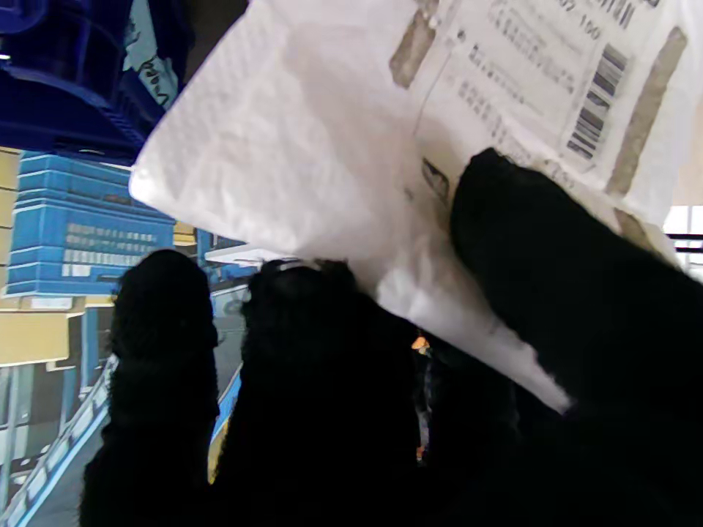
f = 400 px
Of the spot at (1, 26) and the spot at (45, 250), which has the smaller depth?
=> the spot at (1, 26)
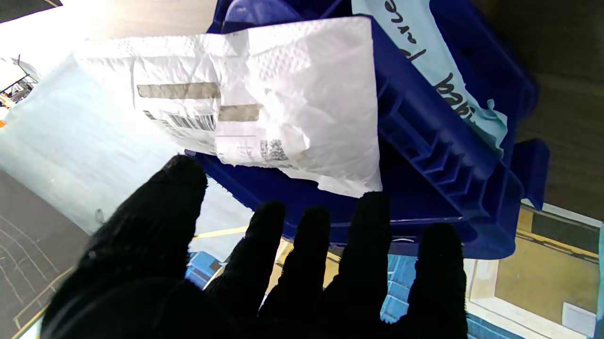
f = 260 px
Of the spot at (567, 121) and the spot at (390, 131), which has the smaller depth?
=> the spot at (390, 131)
